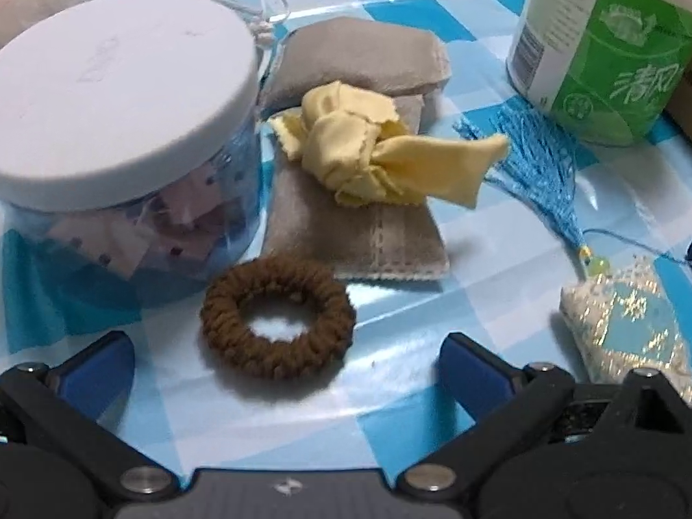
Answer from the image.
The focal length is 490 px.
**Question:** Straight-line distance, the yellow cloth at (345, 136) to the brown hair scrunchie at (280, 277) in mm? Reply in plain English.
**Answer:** The actual distance between the yellow cloth at (345, 136) and the brown hair scrunchie at (280, 277) is close to 50 millimeters.

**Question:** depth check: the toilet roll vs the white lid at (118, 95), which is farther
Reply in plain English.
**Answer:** Of the toilet roll and the white lid at (118, 95), the one with the larger depth is the toilet roll.

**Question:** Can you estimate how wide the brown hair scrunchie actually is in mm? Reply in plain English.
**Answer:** The span of the brown hair scrunchie from edge to edge is 47 millimeters.

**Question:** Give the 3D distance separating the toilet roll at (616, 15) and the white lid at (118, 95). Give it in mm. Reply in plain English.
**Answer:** The vector from the toilet roll at (616, 15) to the white lid at (118, 95) has a length of 204 millimeters.

